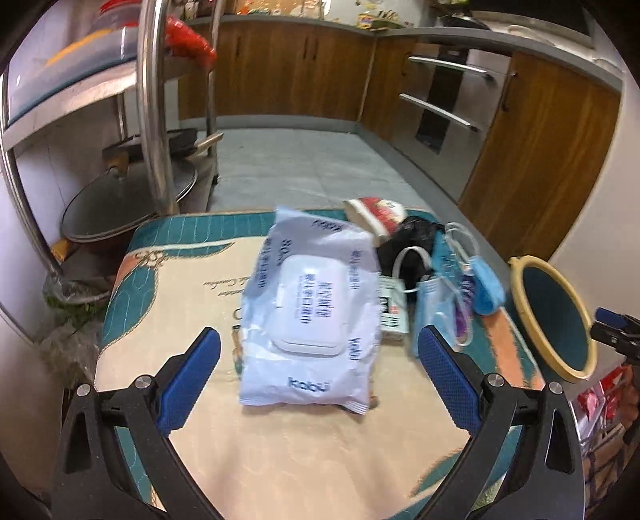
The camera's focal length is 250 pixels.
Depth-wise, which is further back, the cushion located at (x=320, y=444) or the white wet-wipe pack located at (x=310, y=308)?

The white wet-wipe pack.

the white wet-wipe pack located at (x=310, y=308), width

0.128 metres.

